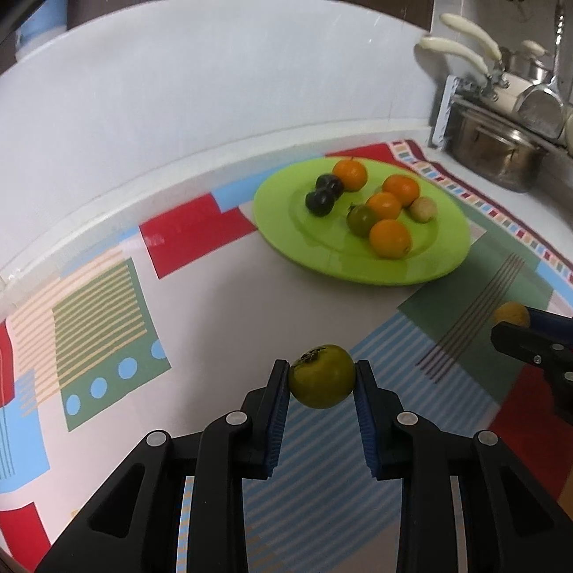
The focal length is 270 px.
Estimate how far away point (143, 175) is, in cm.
20.7
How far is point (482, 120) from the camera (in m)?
0.32
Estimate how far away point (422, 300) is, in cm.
20.2
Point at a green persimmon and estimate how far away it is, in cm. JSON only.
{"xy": [322, 377], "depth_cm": 9.9}
